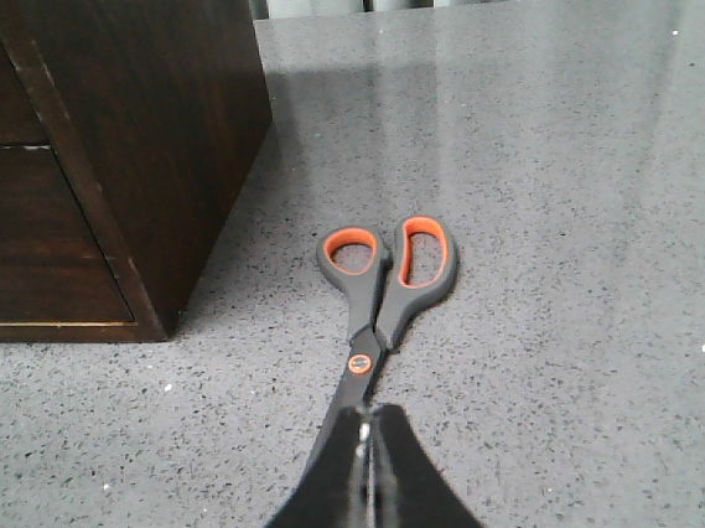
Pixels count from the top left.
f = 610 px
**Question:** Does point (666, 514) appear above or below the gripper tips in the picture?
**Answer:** below

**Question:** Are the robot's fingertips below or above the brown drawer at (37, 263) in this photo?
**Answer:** below

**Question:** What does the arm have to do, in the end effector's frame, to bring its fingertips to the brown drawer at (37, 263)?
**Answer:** 0.155 m left, 0.021 m down, 0.177 m forward

